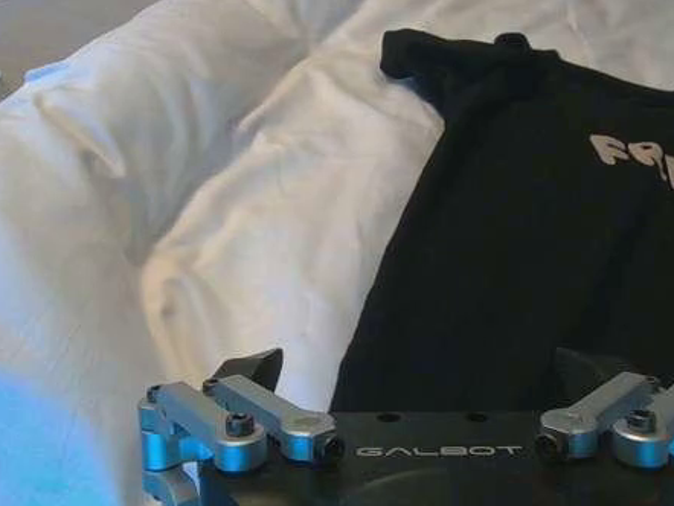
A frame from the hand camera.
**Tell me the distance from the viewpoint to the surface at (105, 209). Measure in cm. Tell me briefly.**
The distance from the camera to the surface at (105, 209) is 32.7cm.

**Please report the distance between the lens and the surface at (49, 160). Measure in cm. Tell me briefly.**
The range from the camera to the surface at (49, 160) is 32.6cm.

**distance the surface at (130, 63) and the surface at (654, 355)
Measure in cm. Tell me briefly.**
The surface at (130, 63) and the surface at (654, 355) sit about 37.9cm from each other.

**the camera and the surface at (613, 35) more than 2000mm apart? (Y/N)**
N.

